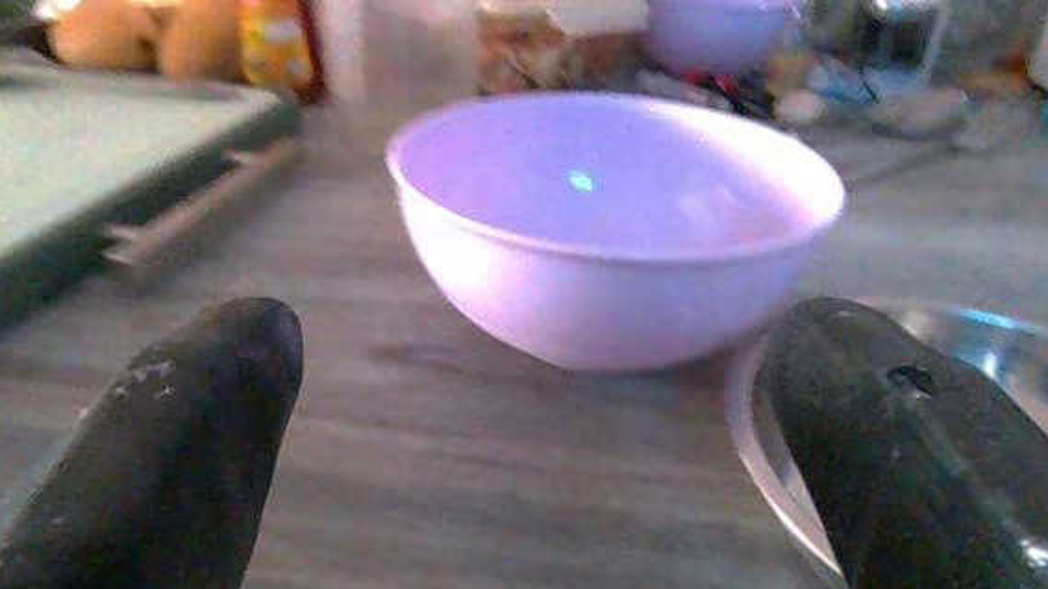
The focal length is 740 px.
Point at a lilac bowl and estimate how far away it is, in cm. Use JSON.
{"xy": [611, 232], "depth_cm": 28.6}
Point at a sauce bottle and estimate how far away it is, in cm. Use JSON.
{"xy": [278, 41], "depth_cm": 46.3}
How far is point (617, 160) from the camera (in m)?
0.293
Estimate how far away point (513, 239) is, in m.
0.187
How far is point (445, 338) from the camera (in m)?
0.258
